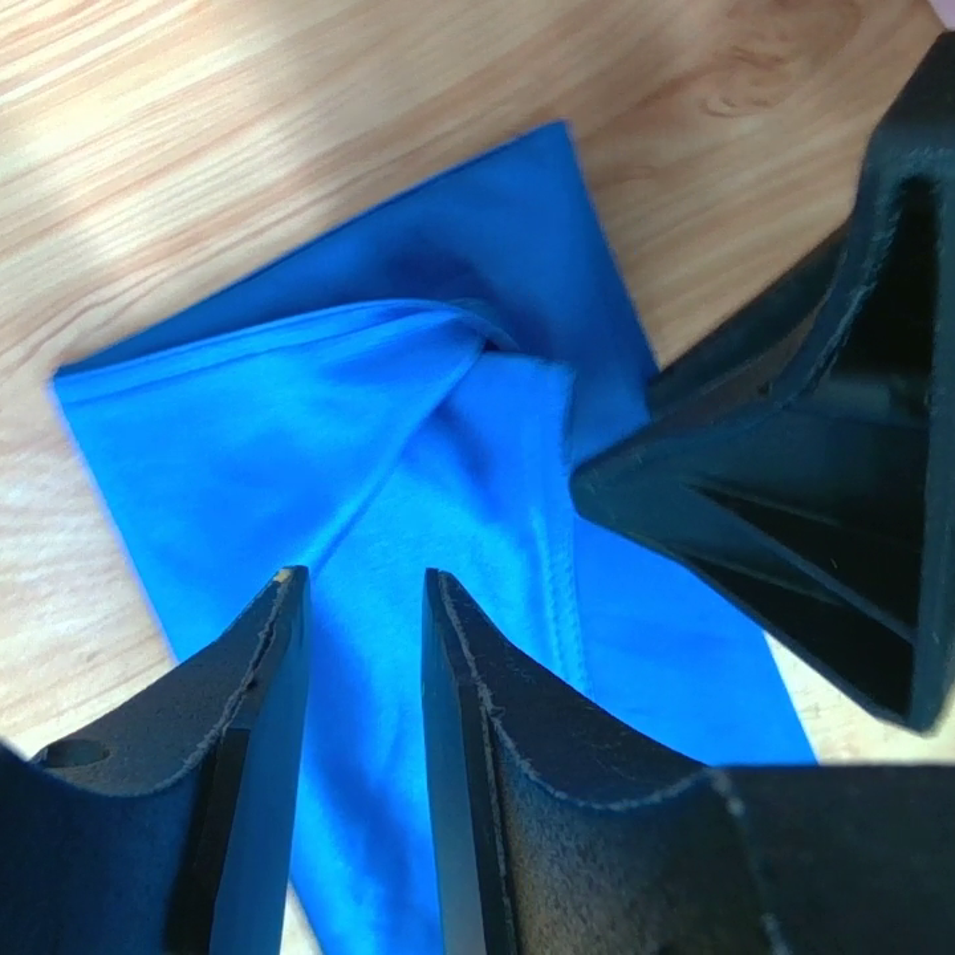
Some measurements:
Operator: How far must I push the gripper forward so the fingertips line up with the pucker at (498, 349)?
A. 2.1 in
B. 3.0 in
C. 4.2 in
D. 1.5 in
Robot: B
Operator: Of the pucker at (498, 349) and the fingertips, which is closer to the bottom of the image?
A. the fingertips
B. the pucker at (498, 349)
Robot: A
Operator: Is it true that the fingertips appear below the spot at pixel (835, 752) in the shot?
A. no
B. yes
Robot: A
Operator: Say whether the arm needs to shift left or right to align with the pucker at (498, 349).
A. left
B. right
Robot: B
